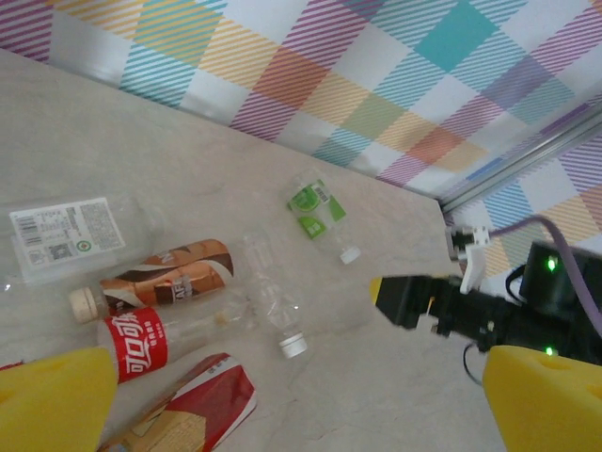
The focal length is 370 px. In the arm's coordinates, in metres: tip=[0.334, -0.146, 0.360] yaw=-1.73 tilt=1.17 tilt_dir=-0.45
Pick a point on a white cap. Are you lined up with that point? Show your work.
White cap: at (293, 346)
Going straight down, the gripper lands: below the image
Error right in the image: about 0.192 m
Error up in the image: about 0.120 m
Image right, in the arm's axes = (cos(yaw), sin(yaw)) = (cos(-1.73), sin(-1.73)) = (-0.159, -0.987)
Image up, in the arm's axes = (-sin(yaw), cos(yaw)) = (0.987, -0.159)
Move = error right * image right + error up * image up = 0.192 * (-0.159, -0.987) + 0.120 * (0.987, -0.159) = (0.088, -0.209) m
Goal = tip + move = (0.334, -0.146) + (0.088, -0.209) = (0.422, -0.355) m
Length of the move = sqrt(0.088^2 + (-0.209)^2) = 0.227 m
Lined up (within 0.02 m)? 0.227 >= 0.02, so no
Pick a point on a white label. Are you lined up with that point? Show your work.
White label: at (66, 236)
Going straight down, the gripper lands: below the image
Error right in the image: about -0.073 m
Error up in the image: about 0.173 m
Image right, in the arm's axes = (cos(yaw), sin(yaw)) = (cos(-1.73), sin(-1.73)) = (-0.159, -0.987)
Image up, in the arm's axes = (-sin(yaw), cos(yaw)) = (0.987, -0.159)
Move = error right * image right + error up * image up = -0.073 * (-0.159, -0.987) + 0.173 * (0.987, -0.159) = (0.182, 0.045) m
Goal = tip + move = (0.334, -0.146) + (0.182, 0.045) = (0.516, -0.101) m
Length of the move = sqrt(0.182^2 + 0.045^2) = 0.187 m
Lined up (within 0.02 m)? 0.187 >= 0.02, so no
